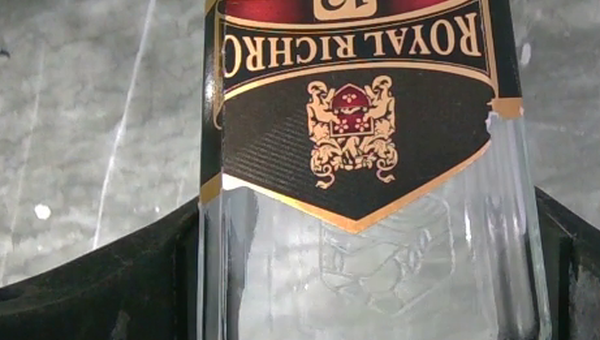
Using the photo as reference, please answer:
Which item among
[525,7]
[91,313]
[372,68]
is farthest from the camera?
[525,7]

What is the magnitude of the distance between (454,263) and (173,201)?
18.9 centimetres

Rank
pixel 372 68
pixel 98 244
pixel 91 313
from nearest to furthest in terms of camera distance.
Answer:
pixel 91 313 → pixel 372 68 → pixel 98 244

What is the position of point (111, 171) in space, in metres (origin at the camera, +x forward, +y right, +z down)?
(0.271, -0.082, 0.000)

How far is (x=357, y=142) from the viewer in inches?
4.00

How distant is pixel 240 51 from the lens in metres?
0.110

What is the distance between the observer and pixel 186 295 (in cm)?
11.2

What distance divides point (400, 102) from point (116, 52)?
18.7 cm

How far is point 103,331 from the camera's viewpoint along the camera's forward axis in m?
0.086

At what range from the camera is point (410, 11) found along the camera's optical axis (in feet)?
0.340

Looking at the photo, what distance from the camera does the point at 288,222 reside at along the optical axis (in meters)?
0.102

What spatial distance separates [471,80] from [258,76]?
4.0 centimetres

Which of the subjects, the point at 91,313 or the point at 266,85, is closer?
the point at 91,313

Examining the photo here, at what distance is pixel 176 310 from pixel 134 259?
0.047 ft

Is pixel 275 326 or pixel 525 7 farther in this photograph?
pixel 525 7

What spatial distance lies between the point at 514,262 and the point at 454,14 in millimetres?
47

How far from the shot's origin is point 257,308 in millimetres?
101

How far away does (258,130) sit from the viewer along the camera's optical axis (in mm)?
106

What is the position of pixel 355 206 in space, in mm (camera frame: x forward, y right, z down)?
(100, 10, 6)

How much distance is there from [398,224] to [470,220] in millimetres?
13

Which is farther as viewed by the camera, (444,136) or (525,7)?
(525,7)

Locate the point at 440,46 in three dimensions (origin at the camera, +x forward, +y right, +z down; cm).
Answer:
(10.1, 2.6, -2.3)

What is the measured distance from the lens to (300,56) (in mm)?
107
